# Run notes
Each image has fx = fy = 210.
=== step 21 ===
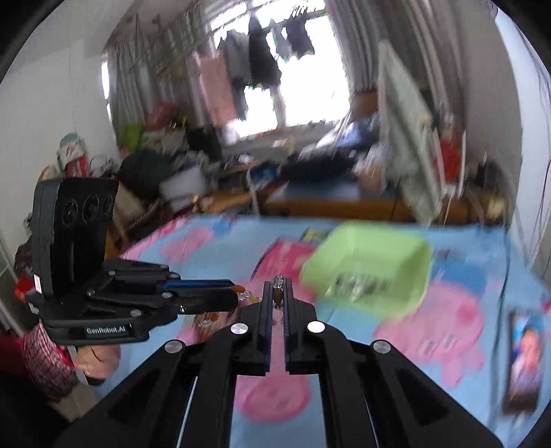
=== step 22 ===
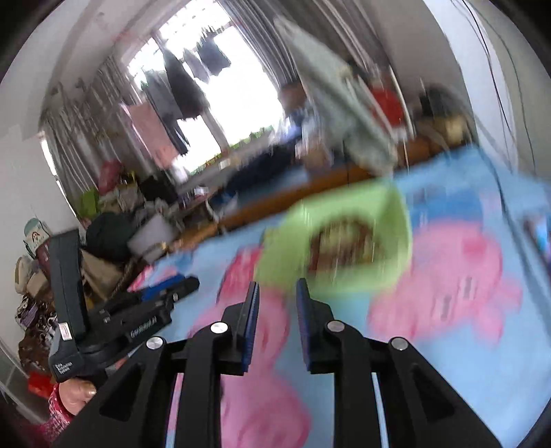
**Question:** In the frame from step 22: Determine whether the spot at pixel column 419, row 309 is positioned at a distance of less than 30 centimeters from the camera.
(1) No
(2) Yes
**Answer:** (2)

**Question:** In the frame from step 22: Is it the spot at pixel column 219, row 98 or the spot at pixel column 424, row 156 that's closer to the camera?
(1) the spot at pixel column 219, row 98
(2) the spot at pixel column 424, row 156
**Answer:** (2)

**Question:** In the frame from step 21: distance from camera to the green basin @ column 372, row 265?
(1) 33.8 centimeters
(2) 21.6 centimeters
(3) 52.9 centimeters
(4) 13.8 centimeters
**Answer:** (1)

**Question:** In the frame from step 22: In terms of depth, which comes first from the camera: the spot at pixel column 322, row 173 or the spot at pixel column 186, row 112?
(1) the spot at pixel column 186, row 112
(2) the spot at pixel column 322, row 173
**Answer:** (2)

